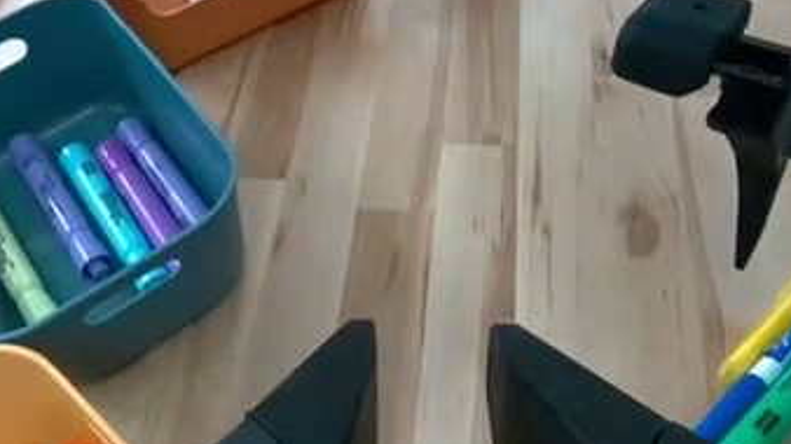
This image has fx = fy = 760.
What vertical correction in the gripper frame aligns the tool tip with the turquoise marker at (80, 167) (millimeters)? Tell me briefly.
Go 58 mm down.
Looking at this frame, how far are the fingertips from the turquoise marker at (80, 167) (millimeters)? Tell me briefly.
375 mm away.
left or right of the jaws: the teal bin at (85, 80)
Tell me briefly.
I'd say left.
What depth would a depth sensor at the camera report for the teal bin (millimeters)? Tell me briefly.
Its depth is about 468 mm.
